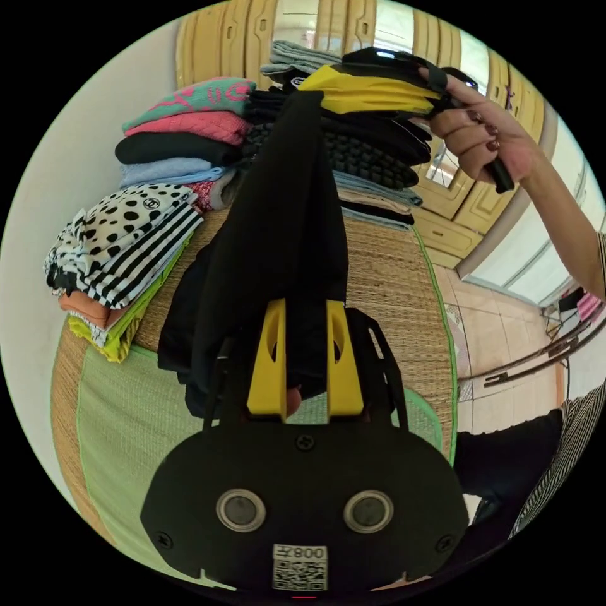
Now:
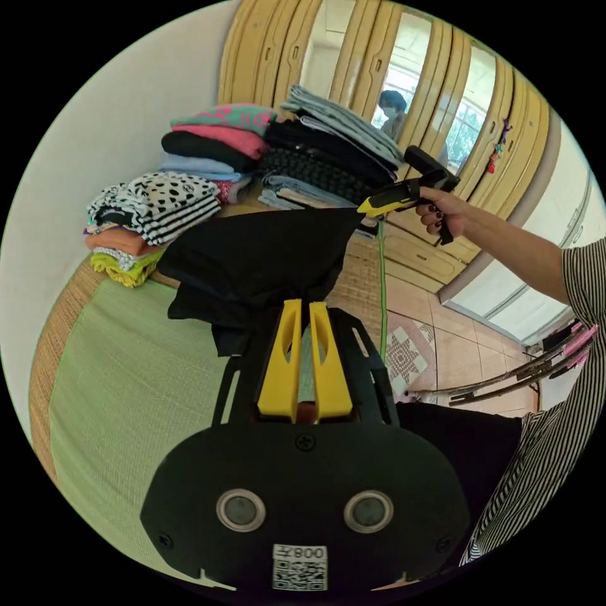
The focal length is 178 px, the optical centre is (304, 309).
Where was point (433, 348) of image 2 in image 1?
[461, 330]
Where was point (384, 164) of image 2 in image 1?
[415, 133]
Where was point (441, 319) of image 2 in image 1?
[463, 296]
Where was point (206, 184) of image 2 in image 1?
[176, 190]
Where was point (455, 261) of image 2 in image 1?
[472, 233]
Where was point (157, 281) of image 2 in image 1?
[142, 345]
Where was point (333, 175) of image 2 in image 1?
[351, 149]
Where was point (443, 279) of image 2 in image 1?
[460, 254]
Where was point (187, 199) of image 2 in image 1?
[151, 220]
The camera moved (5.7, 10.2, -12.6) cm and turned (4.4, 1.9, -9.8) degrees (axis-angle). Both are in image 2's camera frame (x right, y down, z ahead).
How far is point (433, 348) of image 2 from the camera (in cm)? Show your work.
Same point in image 1: (461, 330)
Lens distortion: too large to triangulate
Depth ≈ 103.9 cm
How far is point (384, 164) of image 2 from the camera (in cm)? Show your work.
Same point in image 1: (415, 133)
Lens distortion: too large to triangulate
Depth ≈ 37.4 cm
